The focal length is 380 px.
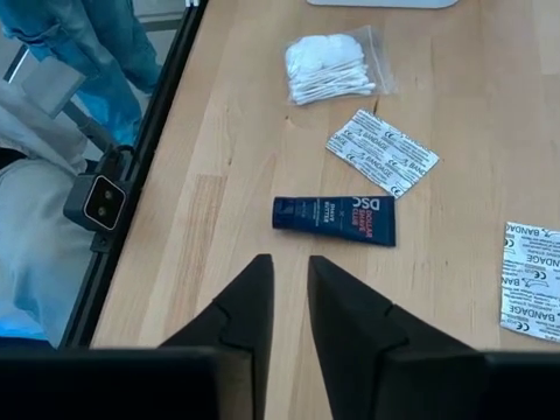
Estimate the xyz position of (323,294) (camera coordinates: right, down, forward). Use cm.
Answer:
(1.0, 1.9, 8.8)

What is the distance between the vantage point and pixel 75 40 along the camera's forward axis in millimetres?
997

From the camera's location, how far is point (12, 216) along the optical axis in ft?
1.685

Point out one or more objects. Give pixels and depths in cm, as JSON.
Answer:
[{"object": "dark tube", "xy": [336, 219], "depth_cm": 31.8}, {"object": "black frame rail", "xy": [138, 188], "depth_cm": 39.9}]

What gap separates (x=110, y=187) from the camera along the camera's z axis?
35.9 cm

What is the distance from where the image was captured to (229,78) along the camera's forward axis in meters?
0.440

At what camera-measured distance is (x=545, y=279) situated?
0.934 feet

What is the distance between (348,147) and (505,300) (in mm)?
179

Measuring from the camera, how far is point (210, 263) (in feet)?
1.130

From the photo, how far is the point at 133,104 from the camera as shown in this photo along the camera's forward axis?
138.3 cm

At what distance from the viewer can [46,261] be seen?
450 millimetres

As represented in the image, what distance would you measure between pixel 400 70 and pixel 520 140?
13.1 cm

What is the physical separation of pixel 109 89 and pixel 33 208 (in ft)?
2.792

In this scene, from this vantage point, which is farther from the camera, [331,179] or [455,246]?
[331,179]

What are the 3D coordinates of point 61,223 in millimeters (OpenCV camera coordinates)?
(-285, 18, 475)

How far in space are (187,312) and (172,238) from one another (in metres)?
0.075

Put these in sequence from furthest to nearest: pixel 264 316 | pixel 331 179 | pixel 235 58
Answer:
pixel 235 58 → pixel 331 179 → pixel 264 316

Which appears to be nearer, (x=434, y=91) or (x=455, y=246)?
(x=455, y=246)
